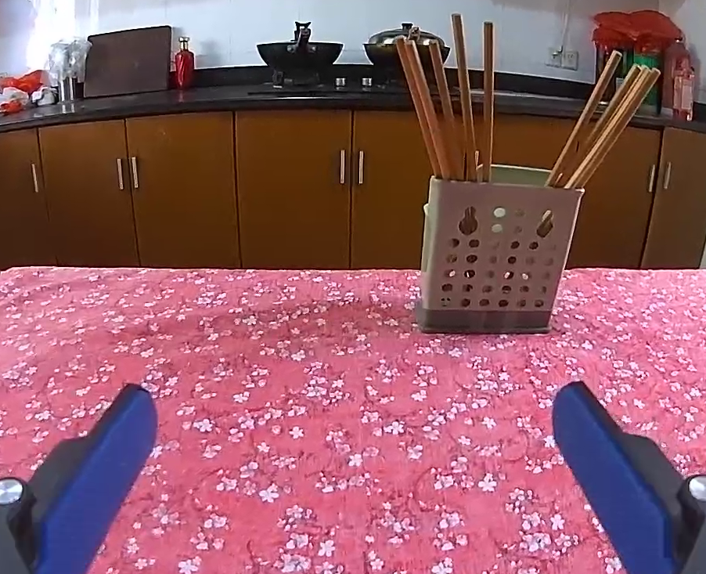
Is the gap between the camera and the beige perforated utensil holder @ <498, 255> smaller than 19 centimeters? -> No
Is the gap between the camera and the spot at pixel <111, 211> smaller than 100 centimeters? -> No
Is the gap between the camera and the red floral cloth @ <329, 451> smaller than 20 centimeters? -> No
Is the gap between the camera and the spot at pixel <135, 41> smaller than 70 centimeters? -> No
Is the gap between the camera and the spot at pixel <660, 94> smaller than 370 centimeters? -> Yes
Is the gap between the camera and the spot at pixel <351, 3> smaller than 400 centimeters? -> Yes
